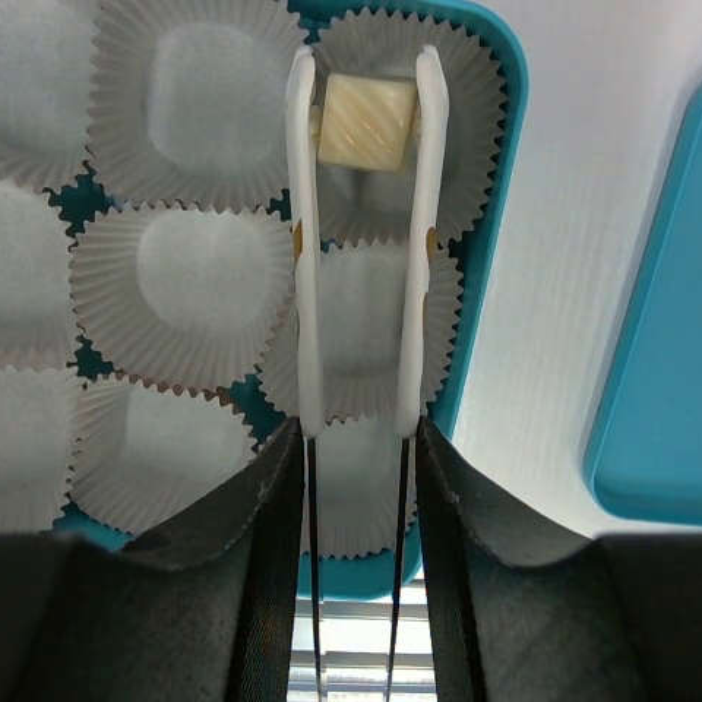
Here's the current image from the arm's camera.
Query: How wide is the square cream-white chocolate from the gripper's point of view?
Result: Approximately 2.2 centimeters
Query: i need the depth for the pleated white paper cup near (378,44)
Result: Approximately 16.7 centimeters
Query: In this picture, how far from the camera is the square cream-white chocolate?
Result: Approximately 13.8 centimeters
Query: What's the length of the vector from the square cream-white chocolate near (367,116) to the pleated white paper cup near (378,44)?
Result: Approximately 4.4 centimeters
